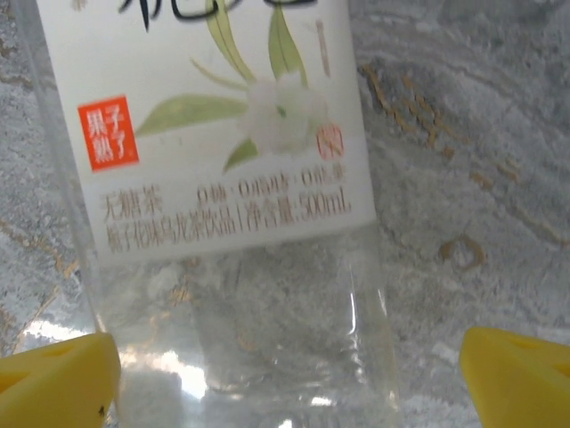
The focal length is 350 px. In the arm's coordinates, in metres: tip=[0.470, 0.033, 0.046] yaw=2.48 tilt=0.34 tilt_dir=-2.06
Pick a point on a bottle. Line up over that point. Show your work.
Bottle: at (205, 128)
Going straight down, the gripper lands at: (294, 305)
Error right in the picture ~ -0.014 m
Error up in the picture ~ 0.055 m
Picture right, in the arm's axes = (cos(yaw), sin(yaw)) = (cos(2.48), sin(2.48)) = (-0.789, 0.614)
Picture up, in the arm's axes = (-sin(yaw), cos(yaw)) = (-0.614, -0.789)
Move = error right * picture right + error up * picture up = -0.014 * (-0.789, 0.614) + 0.055 * (-0.614, -0.789) = (-0.023, -0.052) m
New position = tip + move = (0.470, 0.033) + (-0.023, -0.052) = (0.447, -0.019) m
Distance to move = sqrt((-0.023)**2 + (-0.052)**2) = 0.057 m
Lined up before the move (within 0.02 m)? 0.057 >= 0.02, so no
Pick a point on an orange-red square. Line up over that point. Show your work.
Orange-red square: at (105, 119)
Going straight down, the gripper lands at: (294, 305)
Error right in the picture ~ -0.033 m
Error up in the picture ~ 0.057 m
Picture right, in the arm's axes = (cos(yaw), sin(yaw)) = (cos(2.48), sin(2.48)) = (-0.789, 0.614)
Picture up, in the arm's axes = (-sin(yaw), cos(yaw)) = (-0.614, -0.789)
Move = error right * picture right + error up * picture up = -0.033 * (-0.789, 0.614) + 0.057 * (-0.614, -0.789) = (-0.009, -0.065) m
New position = tip + move = (0.470, 0.033) + (-0.009, -0.065) = (0.461, -0.032) m
Distance to move = sqrt((-0.009)**2 + (-0.065)**2) = 0.066 m
Lined up before the move (within 0.02 m)? 0.066 >= 0.02, so no
